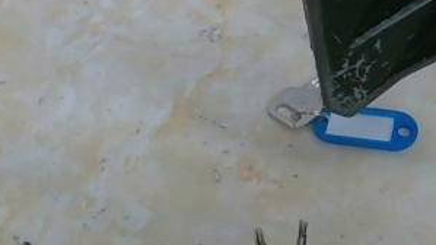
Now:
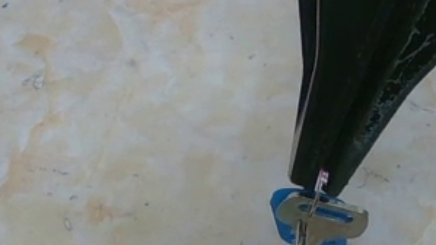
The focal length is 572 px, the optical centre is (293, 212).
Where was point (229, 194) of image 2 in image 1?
[377, 186]
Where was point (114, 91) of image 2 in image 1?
[285, 59]
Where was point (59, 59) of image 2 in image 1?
[237, 17]
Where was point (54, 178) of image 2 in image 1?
[212, 129]
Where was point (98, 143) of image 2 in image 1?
[260, 106]
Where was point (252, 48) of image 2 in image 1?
hidden
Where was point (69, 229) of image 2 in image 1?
[217, 181]
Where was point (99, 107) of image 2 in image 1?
[268, 72]
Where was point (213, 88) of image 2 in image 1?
hidden
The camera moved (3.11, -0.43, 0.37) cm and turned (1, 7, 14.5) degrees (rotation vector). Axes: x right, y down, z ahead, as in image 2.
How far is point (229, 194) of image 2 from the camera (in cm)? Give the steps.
Same point in image 1: (377, 186)
Lens distortion: small
Without the rotation = (377, 186) rotated by (-1, -7, -14.5) degrees = (299, 185)
Shift in x = 299 - 229 = 70 px
Pixels from centre = 299 - 293 = 6 px
Depth = (focal length * move right - pixels from centre * move ahead) / shift = (572 * 3.11 - 6 * 0.37) / 70 = (1778.92 - 2.22) / 70 = 1776.7 / 70 = 25.4 cm
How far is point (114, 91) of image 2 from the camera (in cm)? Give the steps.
Same point in image 1: (285, 59)
Lens distortion: small
Without the rotation = (285, 59) rotated by (-1, -7, -14.5) degrees = (178, 83)
Shift in x = 178 - 114 = 64 px
Pixels from centre = 178 - 293 = -115 px
Depth = (focal length * move right - pixels from centre * move ahead) / shift = (572 * 3.11 - (-115) * 0.37) / 64 = (1778.92 - (-42.55)) / 64 = 1821.47 / 64 = 28.5 cm
